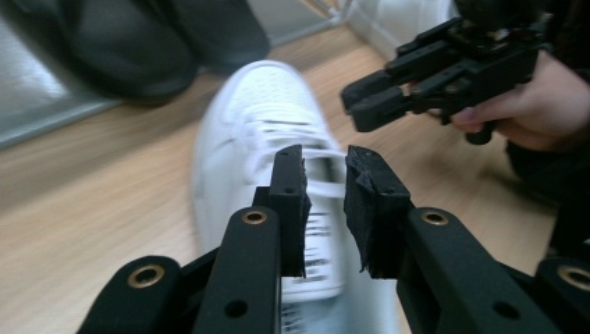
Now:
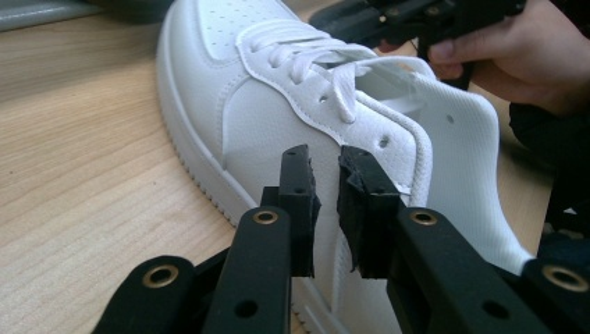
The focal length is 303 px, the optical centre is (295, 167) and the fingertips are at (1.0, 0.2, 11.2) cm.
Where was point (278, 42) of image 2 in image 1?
[265, 120]
